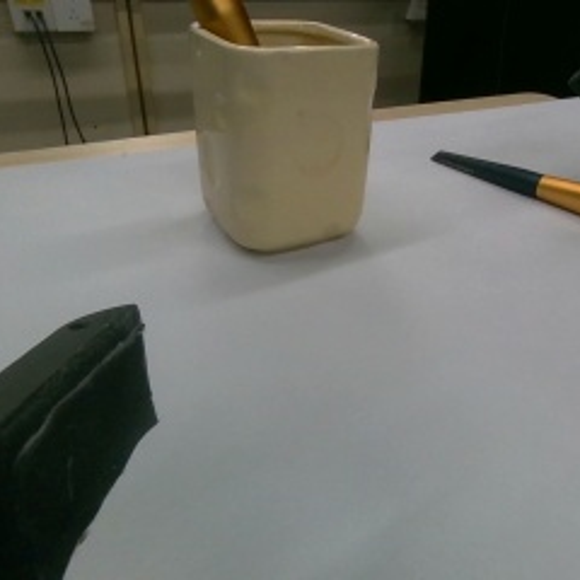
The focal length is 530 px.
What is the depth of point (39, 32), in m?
1.191
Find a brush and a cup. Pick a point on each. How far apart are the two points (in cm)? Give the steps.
Brush: at (552, 189), depth ≈ 37.3 cm
Cup: at (281, 134), depth ≈ 25.4 cm
Difference in the image plane ≈ 18.0 cm
Depth difference = 37.3 - 25.4 = 11.9 cm
Straight-line distance = √(difference in the image plane² + depth difference²) = √(18.0² + 11.9²) = 21.6 cm
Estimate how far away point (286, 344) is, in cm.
23.5
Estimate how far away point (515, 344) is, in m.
0.246
